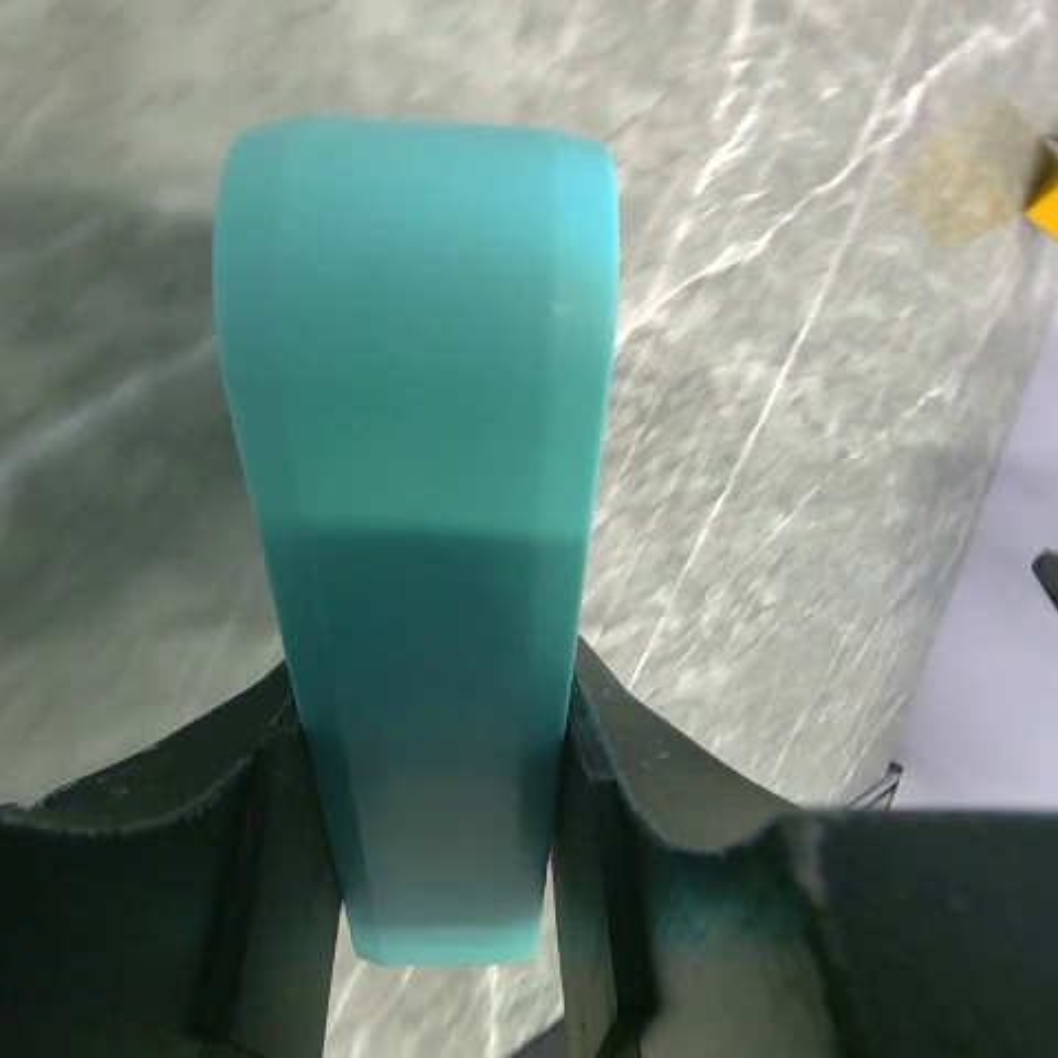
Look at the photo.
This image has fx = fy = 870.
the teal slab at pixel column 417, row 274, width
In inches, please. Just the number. 1.2
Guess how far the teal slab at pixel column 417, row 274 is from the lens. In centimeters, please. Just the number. 6.4
